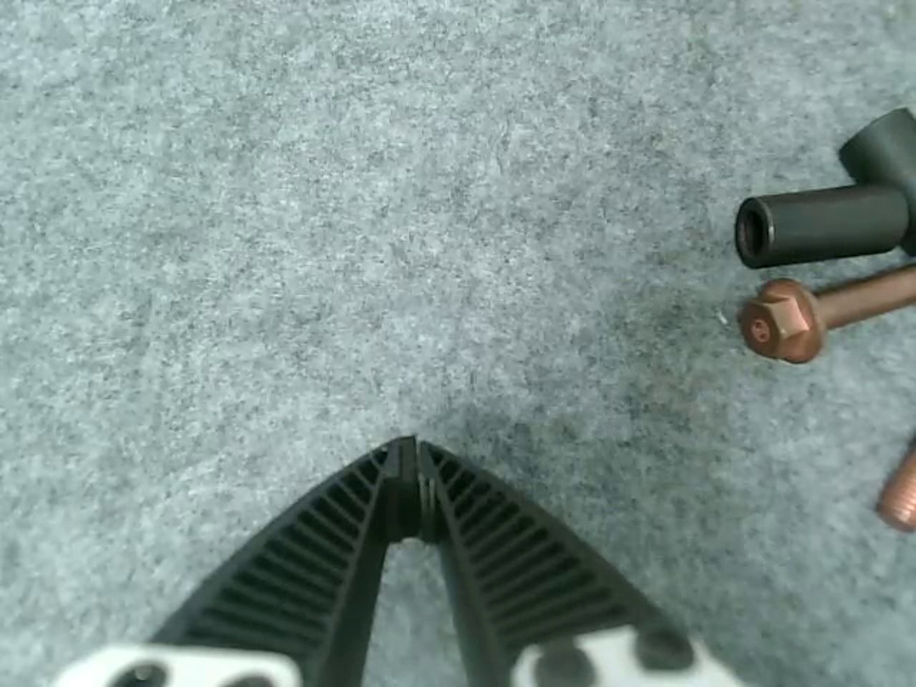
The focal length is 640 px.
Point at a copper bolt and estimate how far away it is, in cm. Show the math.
Location: (787, 322)
Opposite edges: (742, 325), (889, 311)
Apparent size = sqrt((889 - 742)**2 + (325 - 311)**2) = 148 px
Physical size ~ 3.5 cm
Distance from the camera = focal length * physical size / apparent size = 640 * 3.5 / 148 = 15.1 cm
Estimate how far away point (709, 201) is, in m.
0.17
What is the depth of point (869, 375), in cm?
16.1
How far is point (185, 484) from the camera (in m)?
0.15
